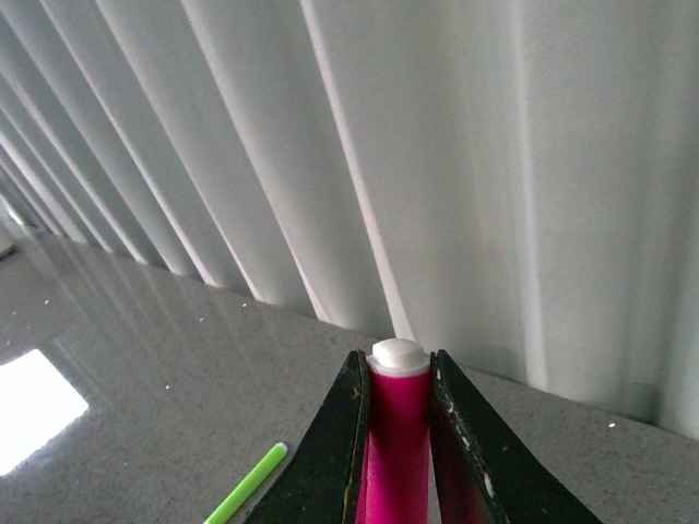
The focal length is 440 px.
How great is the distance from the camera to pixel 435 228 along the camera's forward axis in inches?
16.66

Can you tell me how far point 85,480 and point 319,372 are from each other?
28.7cm

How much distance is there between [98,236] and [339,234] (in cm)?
74.0

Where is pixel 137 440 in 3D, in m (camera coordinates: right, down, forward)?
(-0.255, 0.207, 0.515)

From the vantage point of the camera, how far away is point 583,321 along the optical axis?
0.369 meters

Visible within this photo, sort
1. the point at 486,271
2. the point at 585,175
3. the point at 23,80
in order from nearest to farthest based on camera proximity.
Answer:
the point at 585,175 < the point at 486,271 < the point at 23,80

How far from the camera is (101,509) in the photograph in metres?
0.449

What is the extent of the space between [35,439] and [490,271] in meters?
0.613

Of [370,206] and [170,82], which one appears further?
[170,82]

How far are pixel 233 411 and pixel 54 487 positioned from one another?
8.50 inches

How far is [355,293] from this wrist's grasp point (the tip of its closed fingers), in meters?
0.461

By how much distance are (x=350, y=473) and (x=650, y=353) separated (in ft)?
1.408

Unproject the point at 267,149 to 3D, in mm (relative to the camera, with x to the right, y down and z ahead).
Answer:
(-86, -122, 449)

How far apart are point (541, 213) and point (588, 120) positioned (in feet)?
0.220

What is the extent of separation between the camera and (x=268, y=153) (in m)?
0.453

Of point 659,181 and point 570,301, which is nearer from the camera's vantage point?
point 659,181

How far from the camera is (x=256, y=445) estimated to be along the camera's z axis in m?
0.462

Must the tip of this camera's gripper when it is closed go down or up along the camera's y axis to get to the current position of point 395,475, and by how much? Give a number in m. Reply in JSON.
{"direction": "down", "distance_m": 0.024}

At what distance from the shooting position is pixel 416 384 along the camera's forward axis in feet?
0.300

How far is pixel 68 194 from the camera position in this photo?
3.044 feet

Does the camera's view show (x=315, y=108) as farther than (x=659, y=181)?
Yes

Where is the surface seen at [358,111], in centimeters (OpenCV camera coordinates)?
(0.7, -12.9, 36.1)

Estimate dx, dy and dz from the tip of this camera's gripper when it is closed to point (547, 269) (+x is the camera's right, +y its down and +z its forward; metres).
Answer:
(0.145, -0.021, 0.236)

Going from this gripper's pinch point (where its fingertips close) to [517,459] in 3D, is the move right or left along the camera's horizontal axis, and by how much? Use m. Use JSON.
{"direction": "right", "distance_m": 0.017}

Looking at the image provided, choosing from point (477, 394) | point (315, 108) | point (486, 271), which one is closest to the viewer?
point (477, 394)

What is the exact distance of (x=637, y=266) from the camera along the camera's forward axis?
340mm

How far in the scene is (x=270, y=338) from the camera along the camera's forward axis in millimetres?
606
